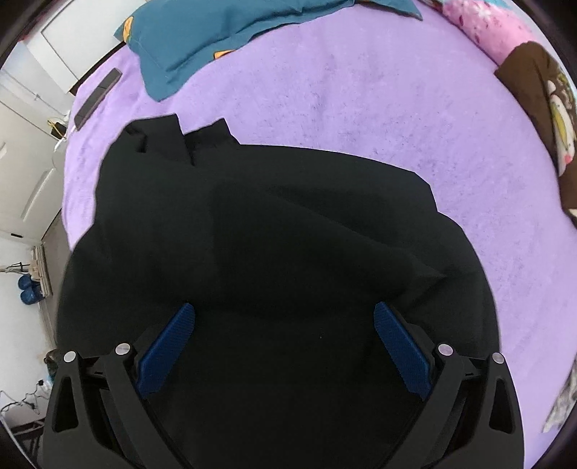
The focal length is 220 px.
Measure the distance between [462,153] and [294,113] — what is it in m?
0.218

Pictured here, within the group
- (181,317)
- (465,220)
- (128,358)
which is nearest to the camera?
(128,358)

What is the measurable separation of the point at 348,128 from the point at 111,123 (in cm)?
37.3

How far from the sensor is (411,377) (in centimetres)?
6.6

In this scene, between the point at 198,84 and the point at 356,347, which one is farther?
the point at 198,84

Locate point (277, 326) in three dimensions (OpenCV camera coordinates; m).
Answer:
(-0.004, 0.049, 0.121)

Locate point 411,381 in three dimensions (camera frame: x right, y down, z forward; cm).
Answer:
(5.1, 5.6, 6.5)

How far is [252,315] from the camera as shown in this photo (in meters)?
0.121

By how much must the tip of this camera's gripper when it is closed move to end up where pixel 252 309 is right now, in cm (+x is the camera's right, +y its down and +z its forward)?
(-1.9, 0.1, -1.1)

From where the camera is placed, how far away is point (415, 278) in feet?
0.366

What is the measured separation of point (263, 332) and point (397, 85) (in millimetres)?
329

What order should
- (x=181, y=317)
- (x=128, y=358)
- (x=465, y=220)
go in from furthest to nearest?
(x=465, y=220), (x=181, y=317), (x=128, y=358)

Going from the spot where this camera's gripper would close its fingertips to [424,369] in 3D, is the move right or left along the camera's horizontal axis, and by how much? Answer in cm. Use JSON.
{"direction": "right", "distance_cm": 5.0}

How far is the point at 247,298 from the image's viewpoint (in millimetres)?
116

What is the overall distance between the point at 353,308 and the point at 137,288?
0.136m

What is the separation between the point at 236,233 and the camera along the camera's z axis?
11.1 centimetres

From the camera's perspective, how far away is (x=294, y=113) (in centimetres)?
21.9

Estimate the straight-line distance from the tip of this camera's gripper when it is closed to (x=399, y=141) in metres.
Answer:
0.211

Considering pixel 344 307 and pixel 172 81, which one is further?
pixel 172 81

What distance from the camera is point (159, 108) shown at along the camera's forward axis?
23.9 centimetres

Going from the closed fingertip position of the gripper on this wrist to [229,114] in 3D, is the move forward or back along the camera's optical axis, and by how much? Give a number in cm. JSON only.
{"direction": "forward", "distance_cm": 9.7}

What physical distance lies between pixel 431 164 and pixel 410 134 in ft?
0.142

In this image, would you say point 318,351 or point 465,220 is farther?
point 465,220

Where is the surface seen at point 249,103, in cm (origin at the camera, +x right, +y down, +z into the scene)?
(-4.2, -16.4, 22.5)

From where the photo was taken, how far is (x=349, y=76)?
0.738ft

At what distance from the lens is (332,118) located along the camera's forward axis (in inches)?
8.49

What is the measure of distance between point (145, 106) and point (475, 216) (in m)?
0.472
